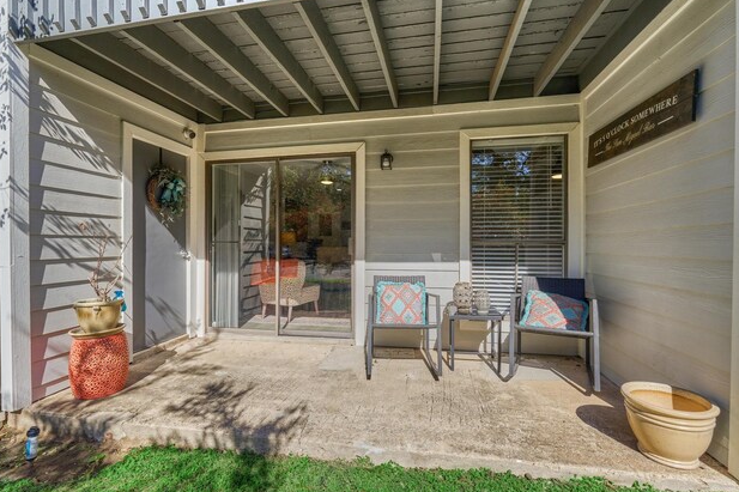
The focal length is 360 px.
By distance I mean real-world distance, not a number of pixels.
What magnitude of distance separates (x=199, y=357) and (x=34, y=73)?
2633 millimetres

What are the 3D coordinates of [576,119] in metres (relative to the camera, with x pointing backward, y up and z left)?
(-3.53, 1.25, -2.04)

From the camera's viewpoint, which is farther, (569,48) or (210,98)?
(210,98)

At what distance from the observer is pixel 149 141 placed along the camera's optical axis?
351 cm

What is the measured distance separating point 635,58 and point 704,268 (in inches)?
64.9

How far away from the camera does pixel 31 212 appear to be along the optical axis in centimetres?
245

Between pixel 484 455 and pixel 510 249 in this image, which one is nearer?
pixel 484 455

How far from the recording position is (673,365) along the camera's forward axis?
2.23m

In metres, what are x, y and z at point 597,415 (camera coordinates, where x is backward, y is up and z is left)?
(-2.38, -1.12, -1.50)

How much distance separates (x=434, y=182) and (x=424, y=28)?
1477 millimetres

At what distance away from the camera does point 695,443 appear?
1786 millimetres

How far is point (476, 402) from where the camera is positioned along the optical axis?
2.56 meters

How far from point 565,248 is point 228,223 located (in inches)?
149

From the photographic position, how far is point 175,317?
3921 mm

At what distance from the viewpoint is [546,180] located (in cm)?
368

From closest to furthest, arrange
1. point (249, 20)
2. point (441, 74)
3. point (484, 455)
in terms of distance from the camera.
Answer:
point (484, 455), point (249, 20), point (441, 74)

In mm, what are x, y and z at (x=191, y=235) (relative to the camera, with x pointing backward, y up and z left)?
(-4126, 126, 2079)

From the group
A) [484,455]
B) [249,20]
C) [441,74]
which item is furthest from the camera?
[441,74]

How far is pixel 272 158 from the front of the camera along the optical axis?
13.6 ft

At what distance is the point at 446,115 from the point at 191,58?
2.47m

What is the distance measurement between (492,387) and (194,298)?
11.0 feet

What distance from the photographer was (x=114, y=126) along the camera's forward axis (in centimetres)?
313

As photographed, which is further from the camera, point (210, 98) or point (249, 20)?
point (210, 98)
